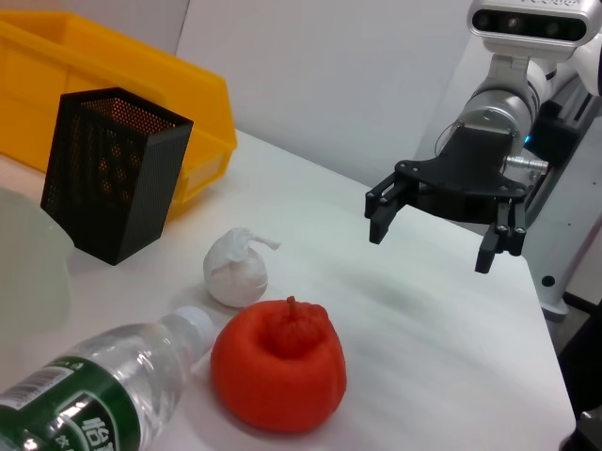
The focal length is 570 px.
the spot at (587, 140)/the spot at (170, 425) closer to camera: spot at (170, 425)
true distance the spot at (170, 425) to the spot at (89, 277) (cm): 14.4
the spot at (403, 360) distance from viewpoint (cm): 46.4
less depth (the spot at (89, 277) vs the spot at (277, 253)): spot at (89, 277)
sensor-to-spot at (150, 407) distance (cm): 26.6
depth of the spot at (70, 34) (cm): 60.0
Euclidean distance the spot at (150, 407) to the spot at (403, 360) (cm): 25.3
